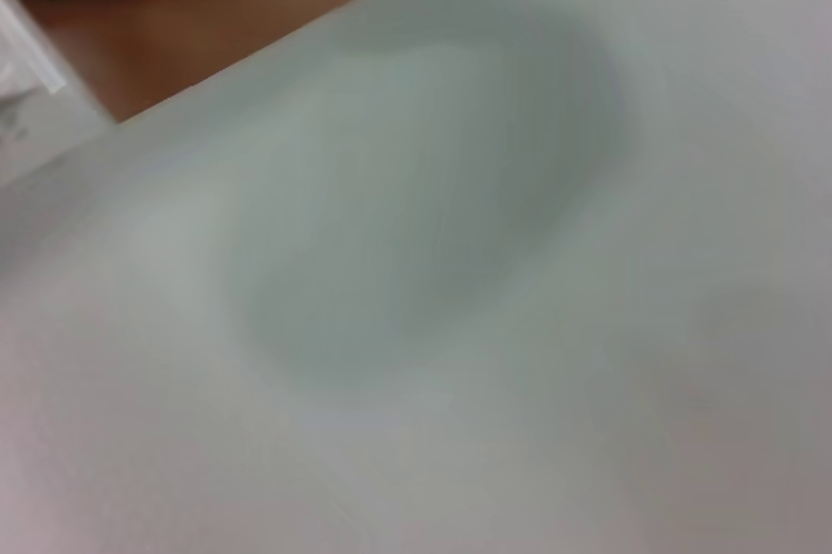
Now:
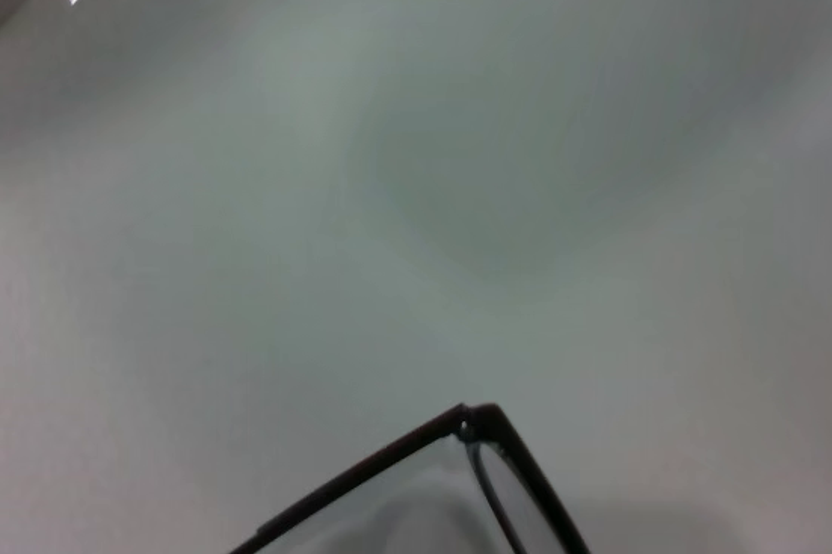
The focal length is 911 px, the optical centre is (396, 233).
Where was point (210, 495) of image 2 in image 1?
out of view
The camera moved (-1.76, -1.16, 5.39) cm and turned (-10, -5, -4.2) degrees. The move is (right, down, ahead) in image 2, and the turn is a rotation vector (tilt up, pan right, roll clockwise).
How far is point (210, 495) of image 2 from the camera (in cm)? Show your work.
Match in image 1: out of view, so can't triangulate
Depth by eye ~ 20.2 cm
